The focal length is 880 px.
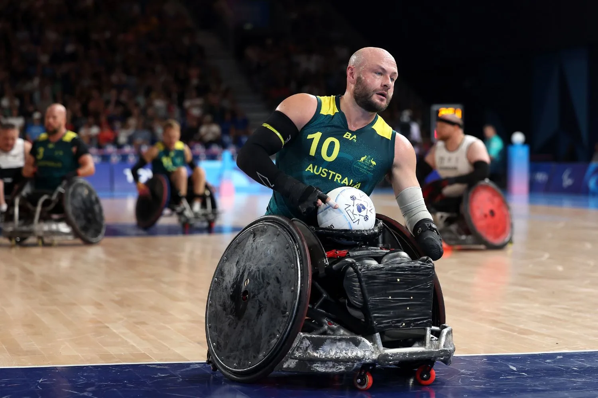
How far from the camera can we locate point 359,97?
447cm

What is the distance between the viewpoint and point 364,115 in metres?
4.57

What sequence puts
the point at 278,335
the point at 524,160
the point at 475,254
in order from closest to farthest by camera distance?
the point at 278,335 < the point at 475,254 < the point at 524,160

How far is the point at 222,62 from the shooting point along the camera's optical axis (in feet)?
97.1

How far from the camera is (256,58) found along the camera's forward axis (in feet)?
95.1

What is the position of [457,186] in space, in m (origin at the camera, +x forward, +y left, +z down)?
(10.49, -1.88, -0.15)

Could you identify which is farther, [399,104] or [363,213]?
[399,104]

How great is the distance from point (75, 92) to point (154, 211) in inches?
468

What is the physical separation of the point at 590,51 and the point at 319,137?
20424mm

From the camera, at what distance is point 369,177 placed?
4562 mm

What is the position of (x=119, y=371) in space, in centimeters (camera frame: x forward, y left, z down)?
(440, 89, 86)

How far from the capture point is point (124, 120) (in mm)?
22938

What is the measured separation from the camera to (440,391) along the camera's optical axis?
4031 mm

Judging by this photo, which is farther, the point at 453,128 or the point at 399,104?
the point at 399,104

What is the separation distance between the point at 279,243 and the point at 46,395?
1.22 metres

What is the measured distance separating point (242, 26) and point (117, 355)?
1065 inches

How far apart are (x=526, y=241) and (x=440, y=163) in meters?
1.74

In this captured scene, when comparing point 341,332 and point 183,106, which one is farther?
point 183,106

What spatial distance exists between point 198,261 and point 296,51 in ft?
67.6

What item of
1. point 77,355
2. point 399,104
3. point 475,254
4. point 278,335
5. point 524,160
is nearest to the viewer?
point 278,335

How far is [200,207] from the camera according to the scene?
1307cm

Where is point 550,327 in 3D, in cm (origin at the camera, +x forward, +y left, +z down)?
(580, -165, 85)

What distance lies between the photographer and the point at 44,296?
7.03 metres
